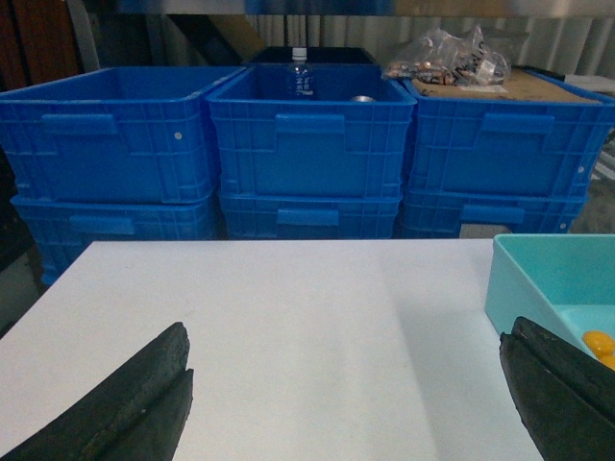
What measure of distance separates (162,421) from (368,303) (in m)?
0.423

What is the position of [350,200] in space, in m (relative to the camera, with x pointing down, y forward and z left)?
(-0.067, 0.638, -0.054)

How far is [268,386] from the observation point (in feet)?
1.249

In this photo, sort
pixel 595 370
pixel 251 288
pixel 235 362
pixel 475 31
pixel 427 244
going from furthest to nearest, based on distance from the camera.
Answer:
pixel 475 31
pixel 427 244
pixel 251 288
pixel 235 362
pixel 595 370

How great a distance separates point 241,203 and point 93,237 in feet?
0.811

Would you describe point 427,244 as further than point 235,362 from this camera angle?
Yes

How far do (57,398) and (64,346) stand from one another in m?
0.073

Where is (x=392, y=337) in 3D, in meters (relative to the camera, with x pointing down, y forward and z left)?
(0.109, 0.438, -0.085)

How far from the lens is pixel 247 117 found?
0.574 meters

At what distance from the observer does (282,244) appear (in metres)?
0.610

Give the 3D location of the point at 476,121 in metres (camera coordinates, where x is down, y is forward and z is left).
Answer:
(-0.187, 0.606, -0.249)

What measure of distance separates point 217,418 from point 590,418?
335 mm

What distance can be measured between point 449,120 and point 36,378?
630 mm

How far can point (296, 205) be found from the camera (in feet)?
2.115

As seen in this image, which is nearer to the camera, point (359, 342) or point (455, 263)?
point (359, 342)

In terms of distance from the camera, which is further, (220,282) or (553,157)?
(553,157)

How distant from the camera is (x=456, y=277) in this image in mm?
540

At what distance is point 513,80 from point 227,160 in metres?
0.629

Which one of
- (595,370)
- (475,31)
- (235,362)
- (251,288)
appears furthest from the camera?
(475,31)

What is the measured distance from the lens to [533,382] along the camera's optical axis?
0.297ft

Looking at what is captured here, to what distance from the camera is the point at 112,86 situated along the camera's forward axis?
853 millimetres

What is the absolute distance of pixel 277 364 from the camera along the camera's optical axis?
0.404 m

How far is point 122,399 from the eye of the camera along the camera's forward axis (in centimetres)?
7.3
